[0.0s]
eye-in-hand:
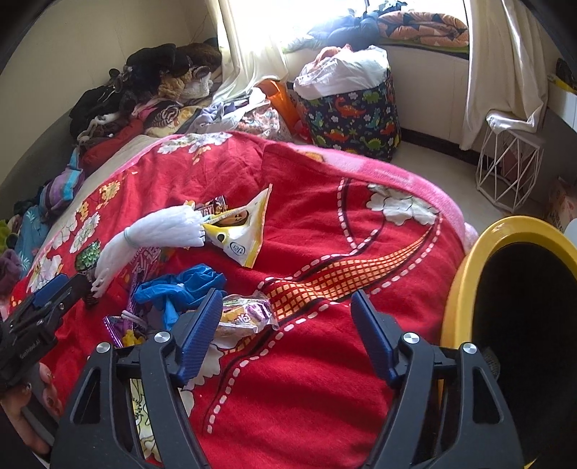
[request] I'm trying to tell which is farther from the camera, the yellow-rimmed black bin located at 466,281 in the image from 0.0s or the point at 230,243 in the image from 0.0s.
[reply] The point at 230,243 in the image from 0.0s
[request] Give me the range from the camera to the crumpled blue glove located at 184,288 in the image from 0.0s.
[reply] 0.142 metres
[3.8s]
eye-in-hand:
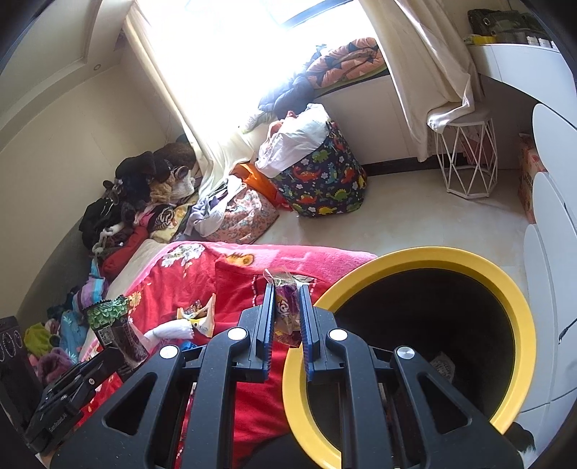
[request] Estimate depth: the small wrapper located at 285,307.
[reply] 0.117 metres
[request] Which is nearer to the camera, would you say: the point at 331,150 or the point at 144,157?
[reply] The point at 331,150
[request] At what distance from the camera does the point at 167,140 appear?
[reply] 2.044 metres
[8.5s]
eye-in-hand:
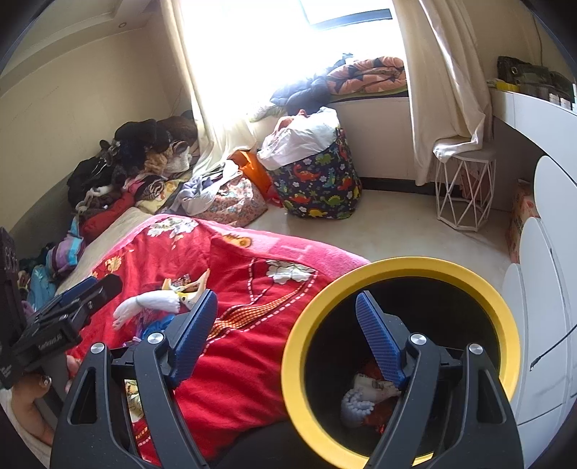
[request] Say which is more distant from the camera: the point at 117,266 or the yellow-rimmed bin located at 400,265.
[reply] The point at 117,266
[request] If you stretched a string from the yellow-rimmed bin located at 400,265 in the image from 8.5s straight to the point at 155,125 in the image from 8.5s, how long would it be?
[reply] 1.886 metres
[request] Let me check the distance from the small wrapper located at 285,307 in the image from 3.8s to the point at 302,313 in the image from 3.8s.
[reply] 0.021 metres
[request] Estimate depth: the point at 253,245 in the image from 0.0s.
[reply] 0.186 metres
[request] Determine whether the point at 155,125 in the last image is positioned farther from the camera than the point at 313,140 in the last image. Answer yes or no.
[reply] Yes
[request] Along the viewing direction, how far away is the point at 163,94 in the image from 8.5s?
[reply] 1.980 metres
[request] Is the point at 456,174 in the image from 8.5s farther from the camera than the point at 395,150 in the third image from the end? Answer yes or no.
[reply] No
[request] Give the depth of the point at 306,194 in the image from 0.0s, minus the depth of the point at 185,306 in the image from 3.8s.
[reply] -0.184 metres
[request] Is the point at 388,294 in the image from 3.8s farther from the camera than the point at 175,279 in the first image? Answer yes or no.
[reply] Yes
